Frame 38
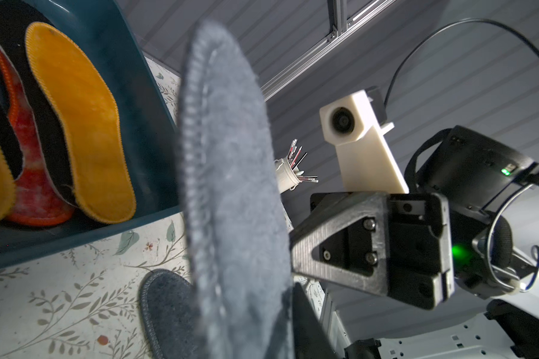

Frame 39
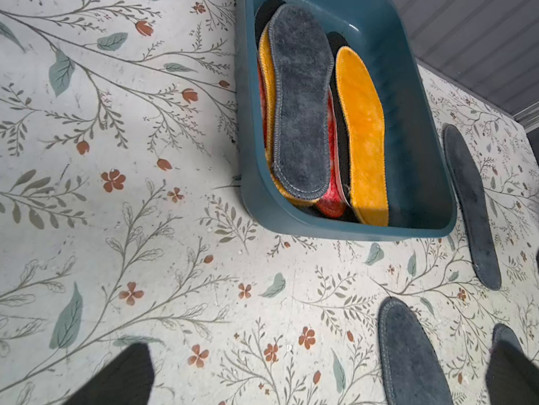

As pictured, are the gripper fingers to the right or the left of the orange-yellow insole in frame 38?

right

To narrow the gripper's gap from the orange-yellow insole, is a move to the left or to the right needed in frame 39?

right

